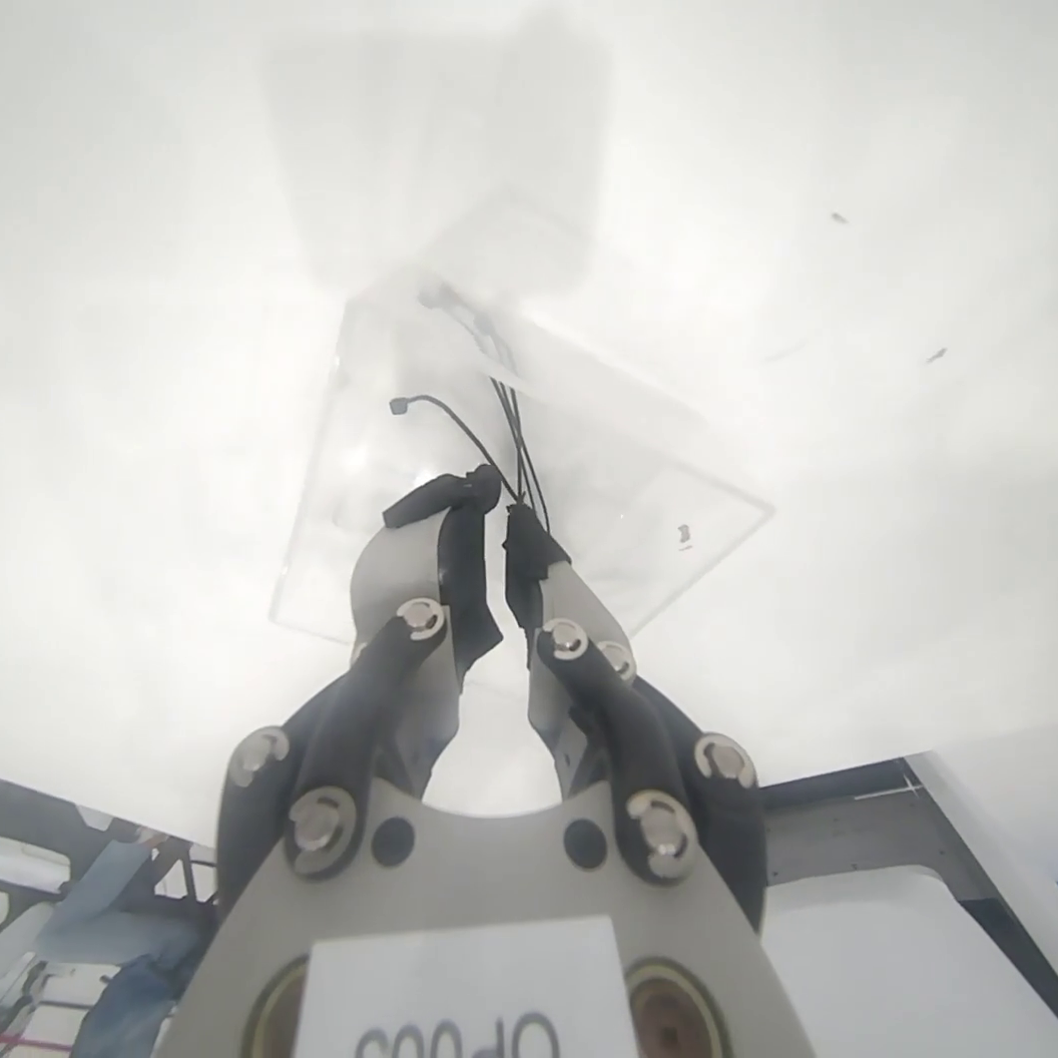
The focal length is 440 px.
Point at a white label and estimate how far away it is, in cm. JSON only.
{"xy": [529, 990], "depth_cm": 4.7}
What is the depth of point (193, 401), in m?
0.14
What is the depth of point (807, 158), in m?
0.09
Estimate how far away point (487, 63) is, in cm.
8.7
